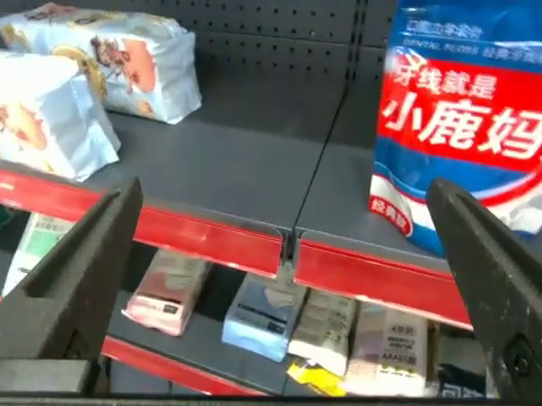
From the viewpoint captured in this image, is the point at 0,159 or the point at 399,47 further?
the point at 0,159

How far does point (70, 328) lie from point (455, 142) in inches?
10.13

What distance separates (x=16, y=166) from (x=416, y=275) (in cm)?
41.5

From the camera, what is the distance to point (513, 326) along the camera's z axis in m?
0.087

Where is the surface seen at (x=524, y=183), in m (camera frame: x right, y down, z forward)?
(0.167, -0.013, 0.259)

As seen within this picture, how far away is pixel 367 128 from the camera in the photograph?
441 mm

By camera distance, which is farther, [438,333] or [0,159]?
[438,333]

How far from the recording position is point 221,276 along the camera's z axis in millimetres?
766

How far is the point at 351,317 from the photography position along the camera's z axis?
0.679 metres

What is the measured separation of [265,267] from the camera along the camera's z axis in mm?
334

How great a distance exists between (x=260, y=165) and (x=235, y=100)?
13.9 cm

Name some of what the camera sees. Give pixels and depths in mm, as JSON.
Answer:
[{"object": "red-and-blue bag", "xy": [491, 118], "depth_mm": 252}, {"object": "white packs", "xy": [1, 107], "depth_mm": 317}]

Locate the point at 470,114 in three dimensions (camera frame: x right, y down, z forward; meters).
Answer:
(0.130, -0.058, 0.255)

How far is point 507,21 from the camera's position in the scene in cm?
22.6

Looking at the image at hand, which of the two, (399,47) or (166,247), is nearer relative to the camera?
(399,47)

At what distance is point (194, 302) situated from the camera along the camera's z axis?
2.366ft

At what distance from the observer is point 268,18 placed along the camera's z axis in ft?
1.638

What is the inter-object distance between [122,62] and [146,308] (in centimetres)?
46.1
